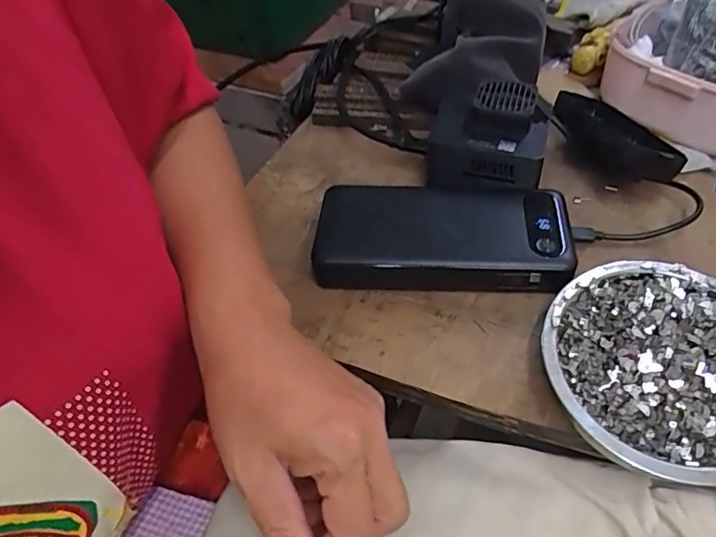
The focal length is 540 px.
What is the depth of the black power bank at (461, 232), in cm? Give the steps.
Endpoints: (313, 241), (574, 245)
True size ~ 16.3 cm
Size in the image = sqrt((574 - 313)**2 + (245 - 241)**2) = 261 px
Depth = focal length * true size / size in the image = 540 * 16.3 / 261 = 33.7 cm
